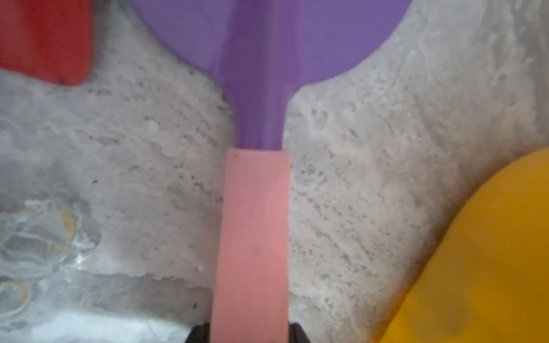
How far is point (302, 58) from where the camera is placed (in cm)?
7.0

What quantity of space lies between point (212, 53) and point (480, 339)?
0.108 m

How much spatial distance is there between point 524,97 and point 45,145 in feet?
0.484

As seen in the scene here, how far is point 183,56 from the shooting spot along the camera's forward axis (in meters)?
0.063

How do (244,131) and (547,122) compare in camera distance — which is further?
(547,122)

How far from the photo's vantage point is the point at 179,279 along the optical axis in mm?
86

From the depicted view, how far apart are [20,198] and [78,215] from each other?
1.4 centimetres

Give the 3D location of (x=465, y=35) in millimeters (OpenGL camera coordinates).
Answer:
(55, 37, -87)

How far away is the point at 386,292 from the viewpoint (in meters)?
0.117

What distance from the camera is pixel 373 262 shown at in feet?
0.357

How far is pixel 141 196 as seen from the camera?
7.3 centimetres

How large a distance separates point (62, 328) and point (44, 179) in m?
0.049

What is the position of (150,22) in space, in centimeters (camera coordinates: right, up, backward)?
(-2.8, 3.1, -5.9)

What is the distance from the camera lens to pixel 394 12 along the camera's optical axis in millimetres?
72

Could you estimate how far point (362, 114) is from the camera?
0.086 meters

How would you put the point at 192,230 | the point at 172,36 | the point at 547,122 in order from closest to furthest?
the point at 172,36 → the point at 192,230 → the point at 547,122

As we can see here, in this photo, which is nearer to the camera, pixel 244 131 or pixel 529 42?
pixel 244 131

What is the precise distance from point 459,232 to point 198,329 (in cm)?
9.5

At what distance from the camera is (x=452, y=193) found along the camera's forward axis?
4.25 inches

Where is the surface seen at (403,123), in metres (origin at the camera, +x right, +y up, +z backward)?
(0.040, 0.014, -0.091)

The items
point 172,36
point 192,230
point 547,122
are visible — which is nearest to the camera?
point 172,36
